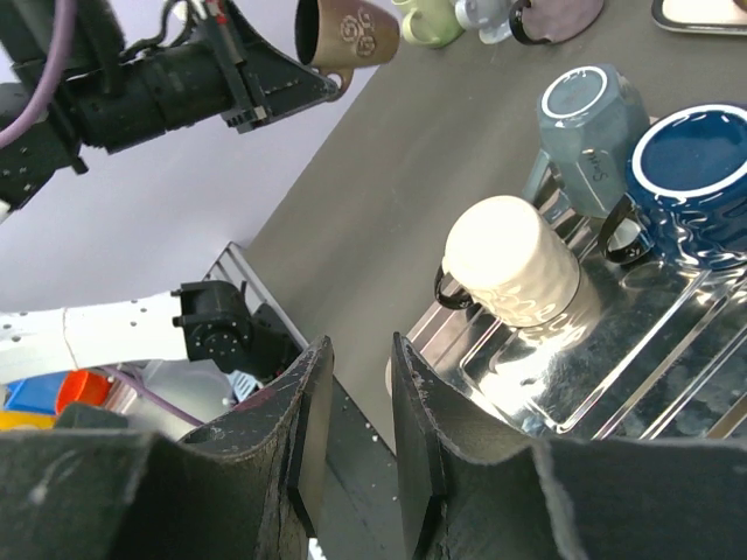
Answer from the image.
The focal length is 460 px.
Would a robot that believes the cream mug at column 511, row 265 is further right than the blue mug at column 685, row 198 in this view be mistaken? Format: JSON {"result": "yes"}
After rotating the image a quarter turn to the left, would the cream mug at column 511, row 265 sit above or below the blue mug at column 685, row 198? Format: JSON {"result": "below"}
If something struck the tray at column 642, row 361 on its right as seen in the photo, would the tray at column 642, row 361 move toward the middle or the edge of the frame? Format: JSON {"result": "the middle"}
